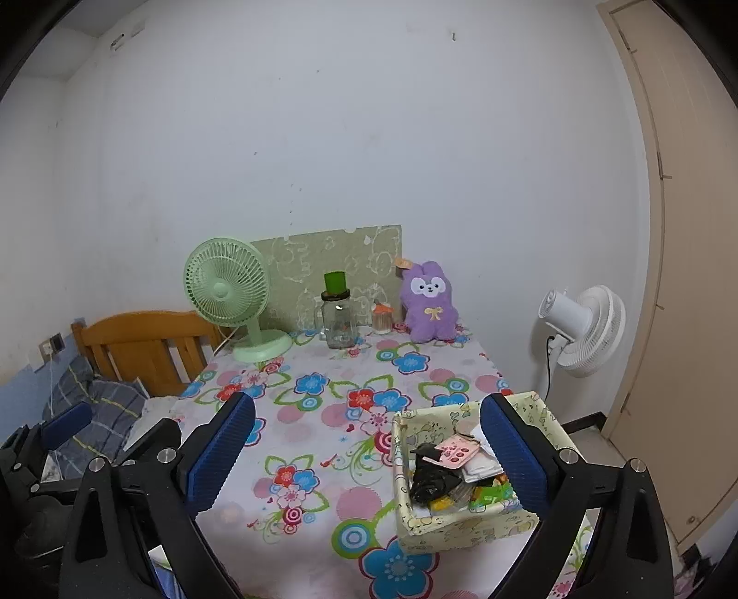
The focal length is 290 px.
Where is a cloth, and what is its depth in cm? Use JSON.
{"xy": [300, 519], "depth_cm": 28.2}
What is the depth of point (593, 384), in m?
0.95
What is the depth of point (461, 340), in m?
0.69
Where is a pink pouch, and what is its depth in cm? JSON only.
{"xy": [457, 450], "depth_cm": 26.7}
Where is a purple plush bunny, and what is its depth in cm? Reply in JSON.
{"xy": [431, 317], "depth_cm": 68.4}
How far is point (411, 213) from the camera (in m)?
0.73
